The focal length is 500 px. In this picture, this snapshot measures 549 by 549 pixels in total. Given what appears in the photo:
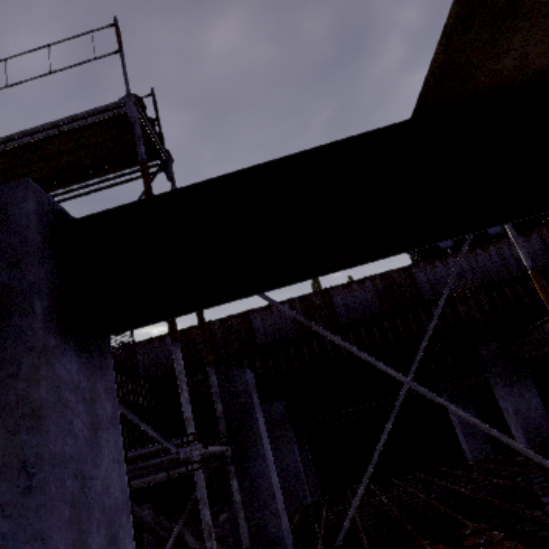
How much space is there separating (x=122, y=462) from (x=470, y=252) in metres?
24.4

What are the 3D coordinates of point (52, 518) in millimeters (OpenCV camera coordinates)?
(-619, 659, 1416)

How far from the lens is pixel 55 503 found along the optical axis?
4.75ft

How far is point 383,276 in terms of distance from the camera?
2433 centimetres

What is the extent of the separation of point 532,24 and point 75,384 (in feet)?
6.14

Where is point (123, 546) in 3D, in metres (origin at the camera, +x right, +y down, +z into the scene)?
(-0.53, 0.93, 1.82)

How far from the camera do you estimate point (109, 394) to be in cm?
201

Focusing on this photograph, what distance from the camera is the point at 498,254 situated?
2178 cm

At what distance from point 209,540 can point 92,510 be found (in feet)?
9.60

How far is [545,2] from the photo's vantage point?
1.41 meters

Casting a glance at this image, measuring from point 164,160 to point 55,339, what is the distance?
19.0 ft

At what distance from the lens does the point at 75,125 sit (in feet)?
18.7

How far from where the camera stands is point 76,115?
5.73 m

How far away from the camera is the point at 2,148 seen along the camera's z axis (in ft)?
18.8

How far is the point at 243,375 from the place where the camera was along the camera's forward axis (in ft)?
21.2

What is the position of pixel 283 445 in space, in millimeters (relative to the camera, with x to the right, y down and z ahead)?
(132, 3468, 10957)
